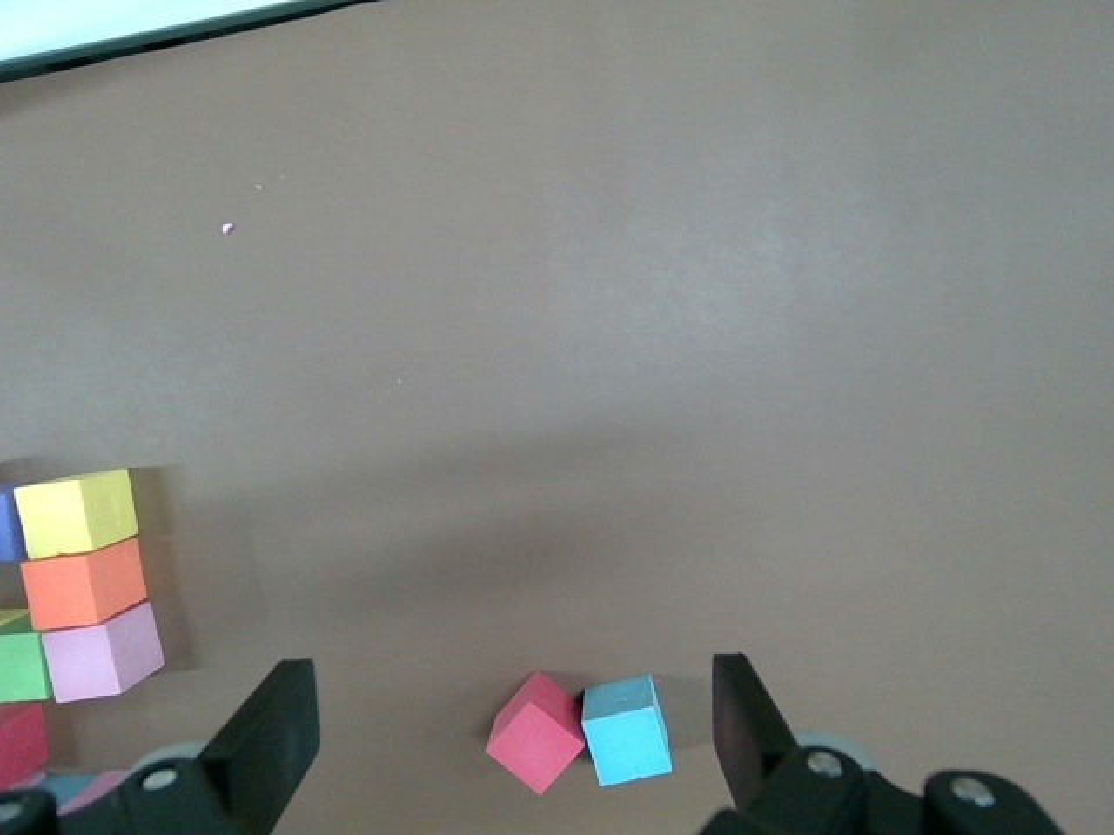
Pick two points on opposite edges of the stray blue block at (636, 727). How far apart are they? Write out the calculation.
Actual size ≈ 6.4 cm
Edges: (587, 739), (663, 722)
Size in pixels = √((663 - 587)² + (739 - 722)²) = 78 px
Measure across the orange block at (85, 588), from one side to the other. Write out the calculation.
Actual size ≈ 6.0 cm
Edges: (78, 555), (93, 623)
Size in pixels = √((93 - 78)² + (623 - 555)²) = 70 px
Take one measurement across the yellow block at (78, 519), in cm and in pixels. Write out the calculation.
Actual size ≈ 6.3 cm
Edges: (70, 477), (85, 550)
Size in pixels = √((85 - 70)² + (550 - 477)²) = 75 px
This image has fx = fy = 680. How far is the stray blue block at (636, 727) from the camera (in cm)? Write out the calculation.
Depth = focal length · actual size / size in pixels = 680 · 6.4 / 78 = 55.8 cm
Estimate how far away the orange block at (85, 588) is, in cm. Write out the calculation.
Depth = focal length · actual size / size in pixels = 680 · 6.0 / 70 = 58.3 cm
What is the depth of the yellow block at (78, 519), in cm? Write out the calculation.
Depth = focal length · actual size / size in pixels = 680 · 6.3 / 75 = 57.1 cm
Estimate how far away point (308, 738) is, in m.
0.145
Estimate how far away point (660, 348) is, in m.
0.575
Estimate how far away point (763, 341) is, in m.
0.569
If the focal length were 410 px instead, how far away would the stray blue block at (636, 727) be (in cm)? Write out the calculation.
Depth = focal length · actual size / size in pixels = 410 · 6.4 / 78 = 33.6 cm
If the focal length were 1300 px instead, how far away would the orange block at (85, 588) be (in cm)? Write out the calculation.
Depth = focal length · actual size / size in pixels = 1300 · 6.0 / 70 = 111.4 cm
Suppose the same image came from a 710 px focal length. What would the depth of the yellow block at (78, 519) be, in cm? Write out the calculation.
Depth = focal length · actual size / size in pixels = 710 · 6.3 / 75 = 59.6 cm
